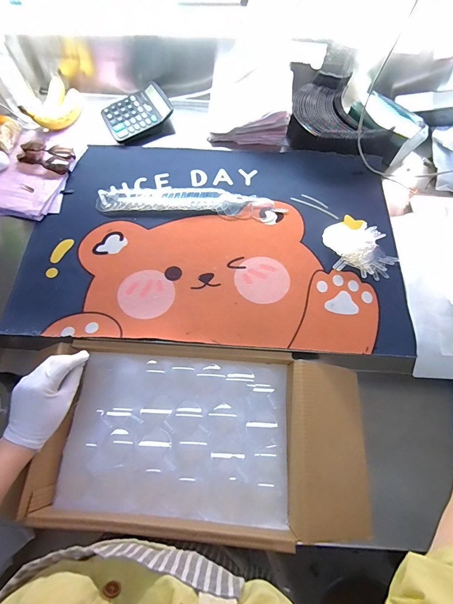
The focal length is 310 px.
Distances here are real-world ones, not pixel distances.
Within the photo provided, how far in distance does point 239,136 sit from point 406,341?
52.4 cm

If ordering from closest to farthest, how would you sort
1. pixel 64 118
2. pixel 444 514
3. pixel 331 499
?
pixel 444 514 < pixel 331 499 < pixel 64 118

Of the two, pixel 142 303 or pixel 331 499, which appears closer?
pixel 331 499

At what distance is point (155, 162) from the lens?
0.66 m

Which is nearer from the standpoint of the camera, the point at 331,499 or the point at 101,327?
the point at 331,499

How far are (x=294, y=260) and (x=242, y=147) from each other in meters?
0.31

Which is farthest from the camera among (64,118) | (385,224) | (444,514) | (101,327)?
(64,118)

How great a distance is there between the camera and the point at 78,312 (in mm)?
531

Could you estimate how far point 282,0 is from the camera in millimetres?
570

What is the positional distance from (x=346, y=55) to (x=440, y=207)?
14.78 inches

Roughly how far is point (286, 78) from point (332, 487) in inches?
32.33

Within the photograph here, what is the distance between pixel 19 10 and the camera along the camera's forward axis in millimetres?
601

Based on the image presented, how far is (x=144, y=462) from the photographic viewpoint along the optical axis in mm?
520

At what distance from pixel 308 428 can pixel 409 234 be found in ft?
1.35

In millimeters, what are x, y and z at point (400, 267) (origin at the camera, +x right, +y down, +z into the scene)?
(320, -64, 563)

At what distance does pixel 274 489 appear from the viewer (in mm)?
496

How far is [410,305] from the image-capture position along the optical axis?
0.53 meters

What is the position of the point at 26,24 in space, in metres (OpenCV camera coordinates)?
(-0.421, -0.585, 0.634)

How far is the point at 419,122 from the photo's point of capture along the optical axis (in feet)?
2.04

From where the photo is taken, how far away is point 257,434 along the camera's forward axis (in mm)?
526

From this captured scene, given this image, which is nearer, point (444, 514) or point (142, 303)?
point (444, 514)

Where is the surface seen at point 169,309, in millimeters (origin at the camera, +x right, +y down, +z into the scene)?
(-98, 12, 533)

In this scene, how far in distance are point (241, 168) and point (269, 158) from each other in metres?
0.07
